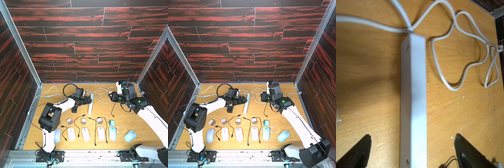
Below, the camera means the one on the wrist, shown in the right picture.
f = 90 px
Query: What tool-frame translation puts the tip on the power strip at pixel [413, 87]? In centimetres, please.
Result: right by 0.4, up by 2.5, forward by 5.5
